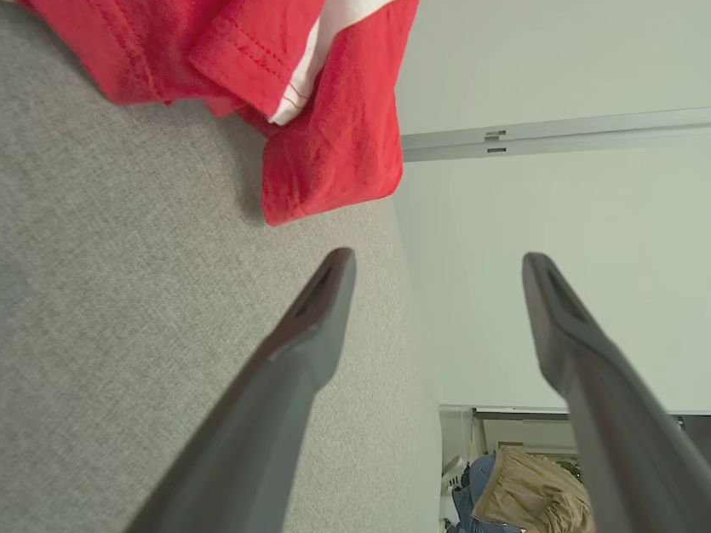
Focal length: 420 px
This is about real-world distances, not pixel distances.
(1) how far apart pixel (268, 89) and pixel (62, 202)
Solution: 6 centimeters
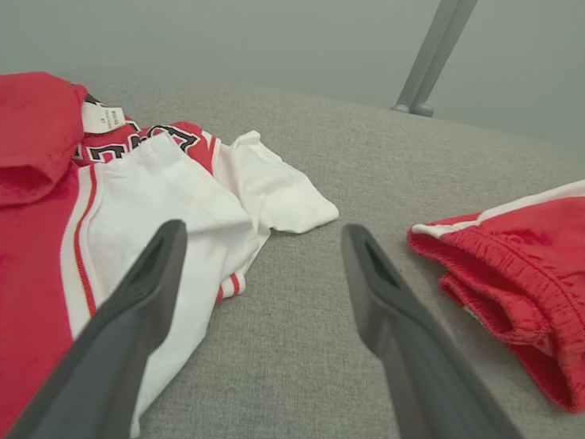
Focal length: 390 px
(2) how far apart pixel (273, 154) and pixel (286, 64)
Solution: 42 centimeters
